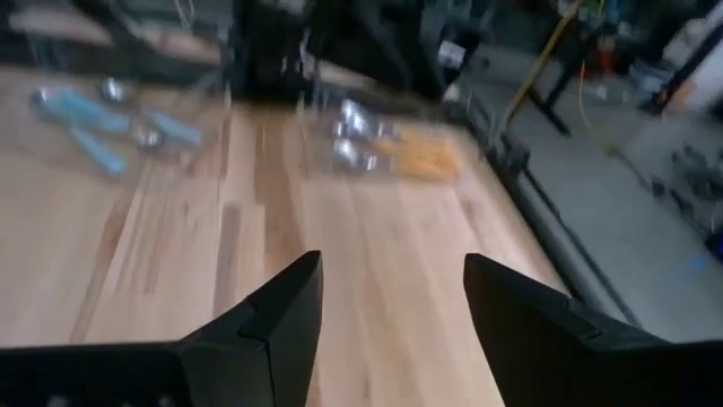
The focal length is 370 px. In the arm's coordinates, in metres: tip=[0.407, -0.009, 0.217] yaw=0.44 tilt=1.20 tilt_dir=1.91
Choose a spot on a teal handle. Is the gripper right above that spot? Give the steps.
Teal handle: pixel (111, 163)
Spot straight below the gripper: below the picture
Gap right in the picture ~ -0.239 m
Gap up in the picture ~ 0.242 m
Picture right, in the arm's axes = (cos(yaw), sin(yaw)) = (cos(0.44), sin(0.44)) = (0.905, 0.426)
Picture up, in the arm's axes = (-sin(yaw), cos(yaw)) = (-0.426, 0.905)
Move = gap right * picture right + gap up * picture up = -0.239 * (0.905, 0.426) + 0.242 * (-0.426, 0.905) = (-0.319, 0.117) m
Goal = tip + move = (0.407, -0.009) + (-0.319, 0.117) = (0.088, 0.108) m
Distance to move = sqrt((-0.319)**2 + 0.117**2) = 0.340 m
Lined up (within 0.02 m)? 0.340 >= 0.02, so no
